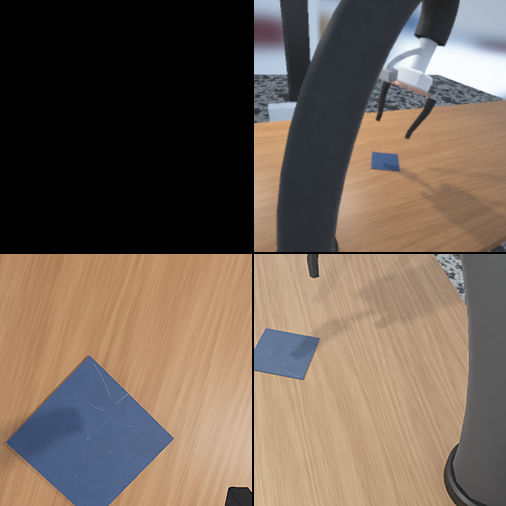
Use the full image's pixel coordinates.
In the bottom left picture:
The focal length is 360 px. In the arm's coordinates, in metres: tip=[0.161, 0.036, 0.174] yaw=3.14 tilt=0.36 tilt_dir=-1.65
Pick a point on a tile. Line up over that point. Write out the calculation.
Tile: at (90, 439)
Where the gripper would land: (91, 448)
Gap right in the picture ≈ -0.001 m
Gap up in the picture ≈ 0.006 m
Picture right, in the arm's axes = (cos(yaw), sin(yaw)) = (cos(3.14), sin(3.14)) = (-1.000, 0.002)
Picture up, in the arm's axes = (-sin(yaw), cos(yaw)) = (-0.002, -1.000)
Move = gap right × picture right + gap up × picture up = -0.001 × (-1.000, 0.002) + 0.006 × (-0.002, -1.000) = (0.001, -0.006) m
Goal = tip + move = (0.161, 0.036) + (0.001, -0.006) = (0.162, 0.030) m
Distance to move = √(0.001² + (-0.006)²) = 0.006 m
Lined up already (within 0.02 m)? 0.006 < 0.02, so yes
